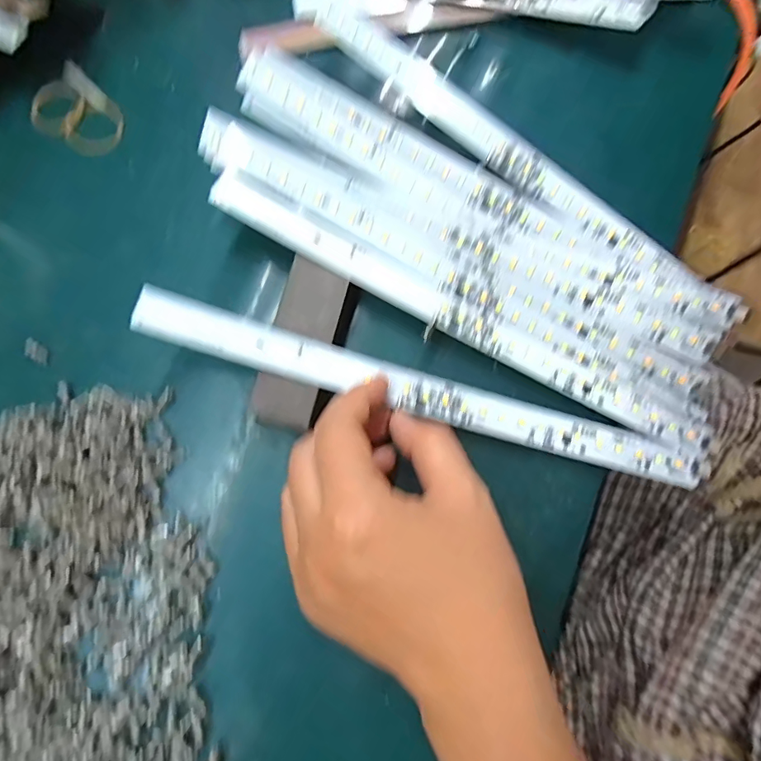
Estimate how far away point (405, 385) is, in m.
0.240
